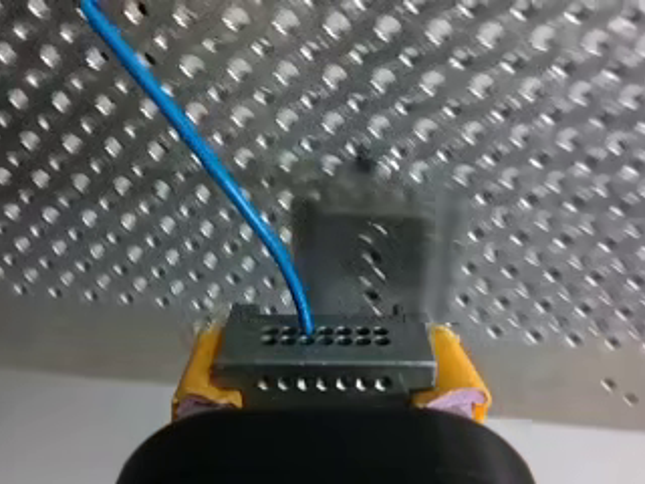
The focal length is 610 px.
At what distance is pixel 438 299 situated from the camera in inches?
12.39

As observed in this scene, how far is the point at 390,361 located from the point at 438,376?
0.010 m

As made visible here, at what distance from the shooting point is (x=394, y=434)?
84 millimetres

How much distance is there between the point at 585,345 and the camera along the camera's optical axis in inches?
12.72

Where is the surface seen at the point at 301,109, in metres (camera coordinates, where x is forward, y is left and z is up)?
(0.264, 0.009, 0.057)

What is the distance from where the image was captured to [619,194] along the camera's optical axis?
0.273m

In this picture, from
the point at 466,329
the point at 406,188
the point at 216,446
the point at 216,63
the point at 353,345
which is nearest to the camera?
the point at 216,446

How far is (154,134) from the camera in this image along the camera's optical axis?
0.908ft

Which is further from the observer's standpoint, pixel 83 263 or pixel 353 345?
pixel 83 263

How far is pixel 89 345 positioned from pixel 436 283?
20.7 centimetres

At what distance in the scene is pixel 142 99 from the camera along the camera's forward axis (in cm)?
26.8

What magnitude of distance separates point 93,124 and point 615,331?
277 mm

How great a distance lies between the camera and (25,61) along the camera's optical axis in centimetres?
26.3

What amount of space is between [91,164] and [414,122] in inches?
5.99

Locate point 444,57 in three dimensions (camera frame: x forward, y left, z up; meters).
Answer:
(0.246, -0.049, 0.074)

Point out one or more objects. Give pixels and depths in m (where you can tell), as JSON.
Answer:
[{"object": "blue cable", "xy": [198, 152]}, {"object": "connector", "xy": [321, 349], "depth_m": 0.119}]

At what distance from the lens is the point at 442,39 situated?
24.2cm
